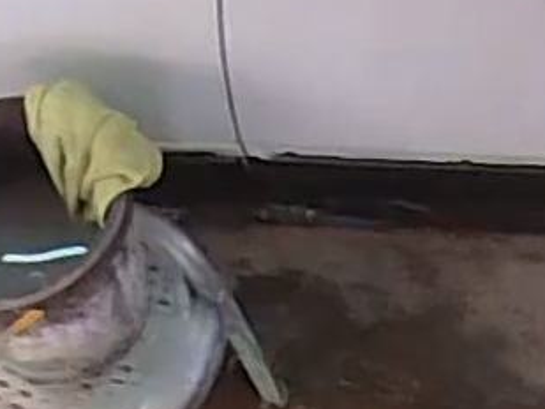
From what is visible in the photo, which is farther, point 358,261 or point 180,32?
point 358,261

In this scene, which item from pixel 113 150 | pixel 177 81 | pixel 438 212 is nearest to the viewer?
pixel 113 150

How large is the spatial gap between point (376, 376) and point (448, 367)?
0.109 m

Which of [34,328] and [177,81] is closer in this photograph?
[34,328]

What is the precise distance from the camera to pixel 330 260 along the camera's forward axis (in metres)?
1.640

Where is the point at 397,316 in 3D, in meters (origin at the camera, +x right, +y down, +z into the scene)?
(0.187, 0.167, 1.600)

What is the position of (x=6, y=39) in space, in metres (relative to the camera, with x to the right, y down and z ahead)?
(-0.267, -0.165, 1.060)

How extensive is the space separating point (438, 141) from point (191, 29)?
0.959ft

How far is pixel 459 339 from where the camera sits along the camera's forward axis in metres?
1.586

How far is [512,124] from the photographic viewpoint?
109.1cm

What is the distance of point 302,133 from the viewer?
1.121m

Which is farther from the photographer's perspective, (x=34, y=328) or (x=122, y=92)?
(x=122, y=92)

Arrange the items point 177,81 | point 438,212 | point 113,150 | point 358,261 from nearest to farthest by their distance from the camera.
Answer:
point 113,150 → point 177,81 → point 438,212 → point 358,261

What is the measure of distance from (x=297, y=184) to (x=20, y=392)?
0.381 m

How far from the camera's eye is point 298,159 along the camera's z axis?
1.189m

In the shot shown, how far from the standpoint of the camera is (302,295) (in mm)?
1584

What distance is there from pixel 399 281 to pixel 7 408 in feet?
2.286

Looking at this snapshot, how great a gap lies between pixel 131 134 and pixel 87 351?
8.97 inches

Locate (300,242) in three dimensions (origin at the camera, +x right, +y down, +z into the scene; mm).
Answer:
(43, 58, 1642)

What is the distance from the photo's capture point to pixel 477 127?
1.099m

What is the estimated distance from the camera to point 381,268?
1.614 meters

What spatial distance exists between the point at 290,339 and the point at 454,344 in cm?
24.4

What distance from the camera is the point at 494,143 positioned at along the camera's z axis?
112.8 centimetres
